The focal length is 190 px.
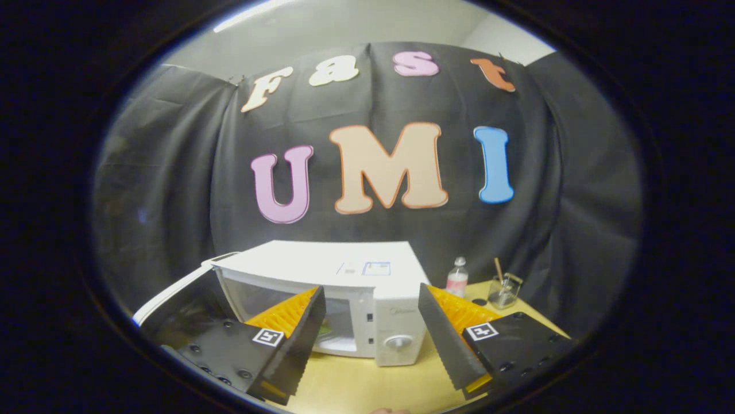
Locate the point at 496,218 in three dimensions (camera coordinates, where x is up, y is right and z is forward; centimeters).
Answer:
(-3.1, 46.5, 55.3)

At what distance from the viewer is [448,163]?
0.552 meters

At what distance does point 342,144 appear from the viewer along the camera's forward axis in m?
0.587

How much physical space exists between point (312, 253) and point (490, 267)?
64.0cm

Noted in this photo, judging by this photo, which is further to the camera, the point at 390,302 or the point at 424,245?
the point at 424,245

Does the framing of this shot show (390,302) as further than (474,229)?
No

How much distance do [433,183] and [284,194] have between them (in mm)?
525

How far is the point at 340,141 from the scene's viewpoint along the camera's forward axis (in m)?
0.587

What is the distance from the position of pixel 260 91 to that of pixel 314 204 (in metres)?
0.754

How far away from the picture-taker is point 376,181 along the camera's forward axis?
23.01 inches

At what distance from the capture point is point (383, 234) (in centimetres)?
59.8

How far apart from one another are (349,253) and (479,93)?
82.4cm

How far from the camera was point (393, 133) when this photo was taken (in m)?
0.565

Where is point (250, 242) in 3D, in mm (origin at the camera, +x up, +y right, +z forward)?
(-154, -511, 663)

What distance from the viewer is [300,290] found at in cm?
25.1

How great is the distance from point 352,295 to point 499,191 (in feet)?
2.024

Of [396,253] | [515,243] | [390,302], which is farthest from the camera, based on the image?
[515,243]

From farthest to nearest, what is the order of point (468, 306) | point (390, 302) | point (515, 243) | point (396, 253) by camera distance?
point (515, 243)
point (396, 253)
point (390, 302)
point (468, 306)

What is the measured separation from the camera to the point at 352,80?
0.564 m

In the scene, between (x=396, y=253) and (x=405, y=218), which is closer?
(x=396, y=253)

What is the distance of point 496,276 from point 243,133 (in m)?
1.205

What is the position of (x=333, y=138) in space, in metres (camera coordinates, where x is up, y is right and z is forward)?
(0.289, -0.124, 0.589)

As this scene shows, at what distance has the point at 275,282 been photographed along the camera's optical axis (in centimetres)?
25.6
